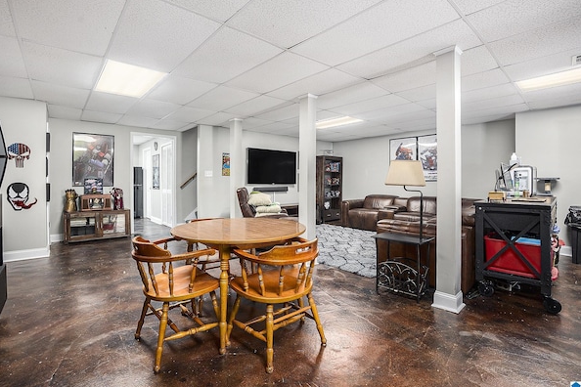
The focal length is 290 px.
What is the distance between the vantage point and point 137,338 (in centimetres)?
222

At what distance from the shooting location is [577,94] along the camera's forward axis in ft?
12.8

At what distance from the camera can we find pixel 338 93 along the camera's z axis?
4087 mm

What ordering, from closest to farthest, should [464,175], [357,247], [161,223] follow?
[357,247]
[464,175]
[161,223]

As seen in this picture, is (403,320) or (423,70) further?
(423,70)

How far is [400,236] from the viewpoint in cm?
310

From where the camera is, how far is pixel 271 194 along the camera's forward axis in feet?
25.4

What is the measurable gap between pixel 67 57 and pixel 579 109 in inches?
274

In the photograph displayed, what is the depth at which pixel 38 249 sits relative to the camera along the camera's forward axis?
15.1 feet

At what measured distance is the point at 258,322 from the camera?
246 centimetres

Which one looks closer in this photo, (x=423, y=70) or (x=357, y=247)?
(x=423, y=70)

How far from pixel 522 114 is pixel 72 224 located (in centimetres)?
849

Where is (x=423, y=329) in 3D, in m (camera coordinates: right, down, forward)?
(1.08, 1.11, 2.35)

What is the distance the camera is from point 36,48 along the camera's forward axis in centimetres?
269

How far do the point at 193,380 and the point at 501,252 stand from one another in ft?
9.57

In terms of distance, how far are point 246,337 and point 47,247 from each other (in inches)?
170

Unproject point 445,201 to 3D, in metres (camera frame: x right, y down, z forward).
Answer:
(1.47, 0.08, 2.70)

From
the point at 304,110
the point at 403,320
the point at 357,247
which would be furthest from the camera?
the point at 357,247

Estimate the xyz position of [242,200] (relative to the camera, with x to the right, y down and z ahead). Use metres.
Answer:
(-0.88, 0.13, 5.29)

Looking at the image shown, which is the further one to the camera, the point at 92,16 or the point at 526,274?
the point at 526,274

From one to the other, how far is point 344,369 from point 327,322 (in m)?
0.63

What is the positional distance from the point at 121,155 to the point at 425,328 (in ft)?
21.5

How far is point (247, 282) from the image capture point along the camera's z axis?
2118 millimetres
